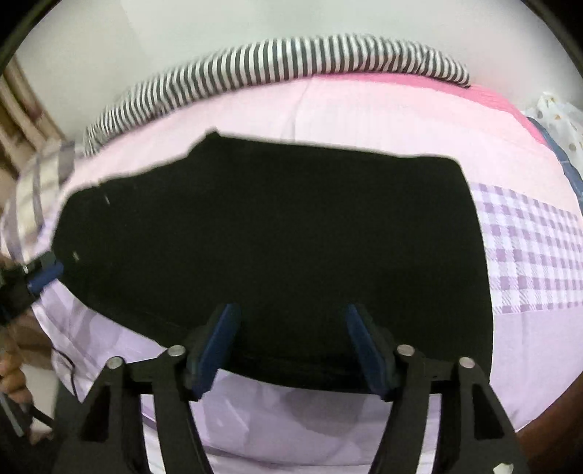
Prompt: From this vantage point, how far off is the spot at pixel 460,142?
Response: The z-distance from the camera to the spot at pixel 460,142 is 21.0 centimeters.

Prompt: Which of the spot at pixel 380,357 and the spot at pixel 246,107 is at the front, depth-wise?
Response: Comparing how far the spot at pixel 380,357 and the spot at pixel 246,107 are from the camera, the nearer is the spot at pixel 380,357.

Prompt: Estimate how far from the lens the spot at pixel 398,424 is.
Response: In this image, the depth of the spot at pixel 398,424 is roughly 3.9 centimeters.

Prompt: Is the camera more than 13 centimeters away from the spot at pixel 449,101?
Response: Yes

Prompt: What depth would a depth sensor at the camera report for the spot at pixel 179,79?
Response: Measured from the camera, the spot at pixel 179,79 is 33.3 centimeters away.

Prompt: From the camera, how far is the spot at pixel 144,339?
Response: In camera coordinates, the spot at pixel 144,339 has a depth of 15.3 centimeters.

